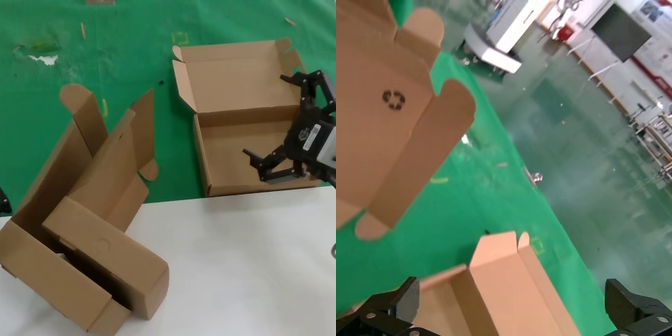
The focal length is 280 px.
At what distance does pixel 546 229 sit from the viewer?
710mm

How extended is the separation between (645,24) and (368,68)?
680.3 centimetres

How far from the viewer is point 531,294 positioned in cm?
52.0

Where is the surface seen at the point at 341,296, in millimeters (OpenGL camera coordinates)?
(-202, -160, -331)

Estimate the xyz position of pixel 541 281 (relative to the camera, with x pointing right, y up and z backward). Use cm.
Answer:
(7.7, -23.4, -56.3)

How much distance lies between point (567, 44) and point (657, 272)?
5374mm

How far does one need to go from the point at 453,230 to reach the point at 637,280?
247.8cm

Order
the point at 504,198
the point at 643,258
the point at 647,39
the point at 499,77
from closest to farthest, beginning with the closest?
the point at 504,198, the point at 643,258, the point at 499,77, the point at 647,39

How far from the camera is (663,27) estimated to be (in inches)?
216.34

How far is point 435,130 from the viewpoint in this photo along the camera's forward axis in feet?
1.018

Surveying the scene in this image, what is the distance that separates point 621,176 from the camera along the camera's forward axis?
399.8cm

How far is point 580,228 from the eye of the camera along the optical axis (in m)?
2.409

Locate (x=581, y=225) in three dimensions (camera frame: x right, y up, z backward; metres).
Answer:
(0.684, -0.512, -2.443)

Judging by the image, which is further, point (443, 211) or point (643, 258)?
point (643, 258)

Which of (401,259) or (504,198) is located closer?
(401,259)

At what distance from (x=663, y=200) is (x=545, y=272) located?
4.582 metres

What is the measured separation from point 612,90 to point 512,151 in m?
5.908

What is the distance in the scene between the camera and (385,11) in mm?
257

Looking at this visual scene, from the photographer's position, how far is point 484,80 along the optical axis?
3.058 metres

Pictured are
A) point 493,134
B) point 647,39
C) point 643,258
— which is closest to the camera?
point 493,134

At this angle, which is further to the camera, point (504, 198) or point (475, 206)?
point (504, 198)

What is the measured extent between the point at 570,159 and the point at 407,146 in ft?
9.869

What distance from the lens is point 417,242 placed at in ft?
1.475
